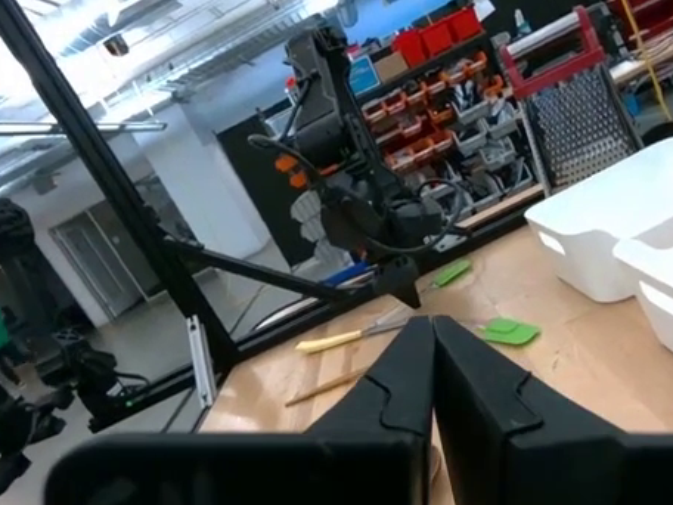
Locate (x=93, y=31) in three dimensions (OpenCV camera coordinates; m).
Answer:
(-1.885, -1.726, 3.897)

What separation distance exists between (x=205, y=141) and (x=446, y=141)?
3302 millimetres

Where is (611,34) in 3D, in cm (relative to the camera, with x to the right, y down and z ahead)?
(173.1, -137.1, 283.3)

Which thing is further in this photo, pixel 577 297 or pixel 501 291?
pixel 501 291

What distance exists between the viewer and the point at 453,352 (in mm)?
81

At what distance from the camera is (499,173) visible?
2.33 metres

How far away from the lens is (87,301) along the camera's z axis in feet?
16.44

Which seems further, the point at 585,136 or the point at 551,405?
the point at 585,136

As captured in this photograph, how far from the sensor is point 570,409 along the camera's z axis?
0.06m

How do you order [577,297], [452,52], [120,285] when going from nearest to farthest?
[577,297] → [452,52] → [120,285]

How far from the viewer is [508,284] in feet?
1.88

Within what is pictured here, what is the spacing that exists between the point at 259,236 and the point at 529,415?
5114 millimetres

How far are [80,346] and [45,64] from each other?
1.438 feet

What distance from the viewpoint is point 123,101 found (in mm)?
4877

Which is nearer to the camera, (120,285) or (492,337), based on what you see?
(492,337)

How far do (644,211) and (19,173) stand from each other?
549.0 centimetres

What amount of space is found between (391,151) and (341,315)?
1.73 meters

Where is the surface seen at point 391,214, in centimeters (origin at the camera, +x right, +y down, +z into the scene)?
(7.1, -4.7, 59.6)

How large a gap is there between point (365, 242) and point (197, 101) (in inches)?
189.67

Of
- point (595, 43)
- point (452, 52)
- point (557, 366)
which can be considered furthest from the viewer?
point (452, 52)

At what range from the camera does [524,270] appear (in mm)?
586

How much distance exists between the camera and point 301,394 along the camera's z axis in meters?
0.59

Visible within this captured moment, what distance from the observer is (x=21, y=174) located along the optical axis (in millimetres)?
4808
